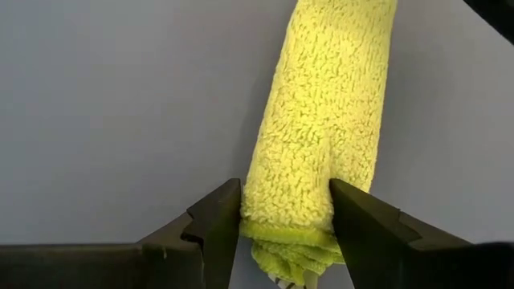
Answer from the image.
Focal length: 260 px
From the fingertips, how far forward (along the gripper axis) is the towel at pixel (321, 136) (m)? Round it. Around 0.01 metres to go.
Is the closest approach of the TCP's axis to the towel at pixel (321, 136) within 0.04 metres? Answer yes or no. Yes.
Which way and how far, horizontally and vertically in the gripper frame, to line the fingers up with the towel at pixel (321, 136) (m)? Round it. Move 0.02 metres to the right and 0.02 metres up.
